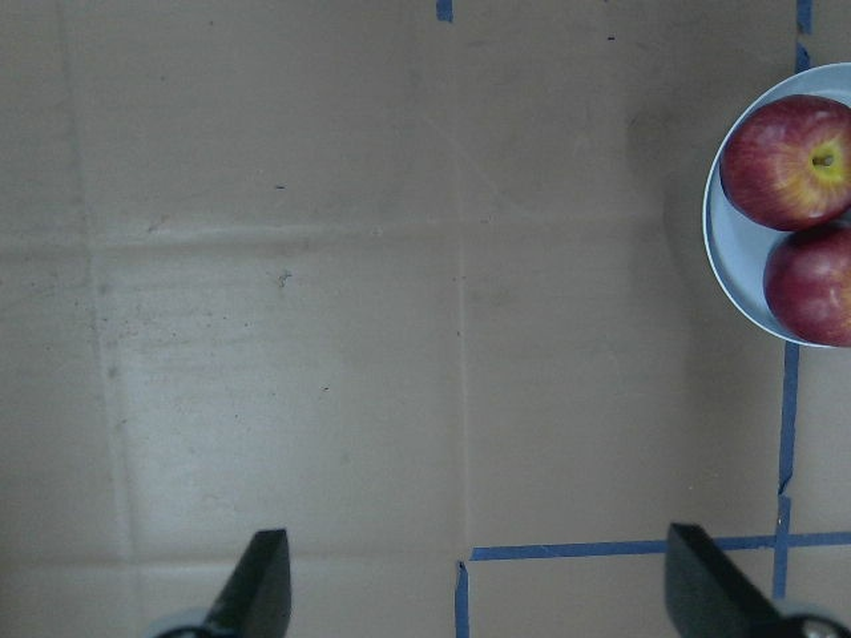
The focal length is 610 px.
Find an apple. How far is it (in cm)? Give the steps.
Location: (787, 153)
Endpoints: (785, 97), (785, 230)
Size in pixels = 230 - 97 = 133 px
Real size ~ 7.7 cm
Depth = focal length * real size / size in pixels = 610 * 7.7 / 133 = 35.3 cm
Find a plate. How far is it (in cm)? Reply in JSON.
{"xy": [739, 245], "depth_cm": 41.0}
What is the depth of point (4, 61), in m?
0.398
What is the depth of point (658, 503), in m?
0.444
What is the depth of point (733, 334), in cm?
42.8
